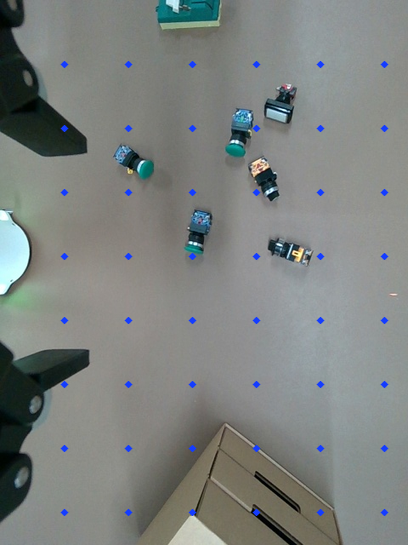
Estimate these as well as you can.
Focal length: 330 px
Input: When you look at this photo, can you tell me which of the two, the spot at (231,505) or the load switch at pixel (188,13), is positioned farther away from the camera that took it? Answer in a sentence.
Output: The more distant is the load switch at pixel (188,13).
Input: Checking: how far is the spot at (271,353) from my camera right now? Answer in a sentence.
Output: The depth is 0.612 meters.
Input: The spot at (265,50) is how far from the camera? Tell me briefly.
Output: Close to 0.616 meters.
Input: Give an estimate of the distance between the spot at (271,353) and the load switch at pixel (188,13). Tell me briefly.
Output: Roughly 0.659 meters.
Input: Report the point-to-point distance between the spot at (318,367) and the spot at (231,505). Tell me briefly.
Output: Close to 0.271 meters.
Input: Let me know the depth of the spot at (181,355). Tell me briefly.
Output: Roughly 0.650 meters.
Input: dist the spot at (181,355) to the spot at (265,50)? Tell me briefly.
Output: Approximately 0.605 meters.
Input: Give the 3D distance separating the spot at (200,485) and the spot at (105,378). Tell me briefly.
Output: Just about 0.312 meters.
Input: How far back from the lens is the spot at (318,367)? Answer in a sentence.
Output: I'd estimate 0.593 meters.
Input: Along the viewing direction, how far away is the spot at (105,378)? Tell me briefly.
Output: Looks like 0.686 meters.
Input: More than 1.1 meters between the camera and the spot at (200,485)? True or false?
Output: false
